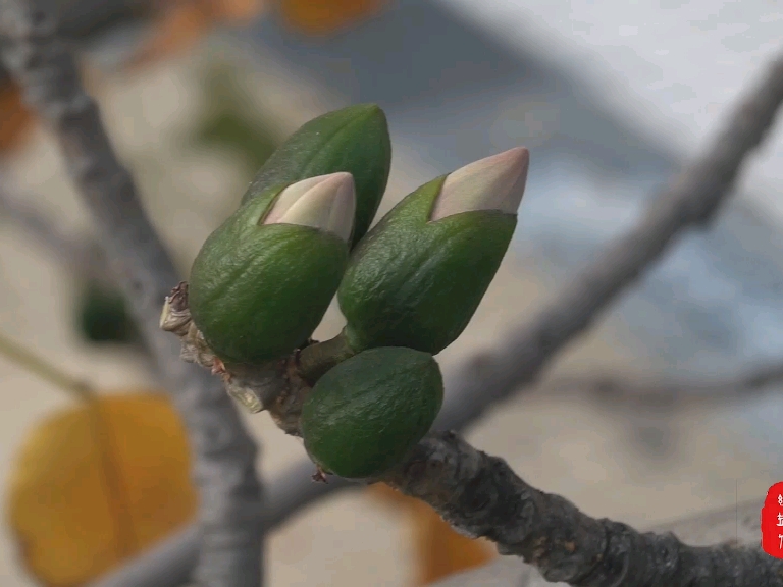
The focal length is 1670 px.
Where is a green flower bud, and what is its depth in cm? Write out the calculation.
Pixel: (434, 258)
Edge pixels: (355, 348), (526, 150)
Span in the image = √((526 - 355)² + (348 - 150)²) = 262 px
Real span ≈ 4.2 cm
Depth = focal length × real span / span in the image = 1670 × 4.2 / 262 = 26.8 cm
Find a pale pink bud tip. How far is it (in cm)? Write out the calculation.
Pixel: (485, 184)
Edge pixels: (432, 209), (529, 165)
Span in the image = √((529 - 432)² + (209 - 165)²) = 107 px
Real span ≈ 1.7 cm
Depth = focal length × real span / span in the image = 1670 × 1.7 / 107 = 26.5 cm
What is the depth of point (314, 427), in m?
0.267
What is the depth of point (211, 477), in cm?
36.9
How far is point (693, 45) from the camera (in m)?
0.827
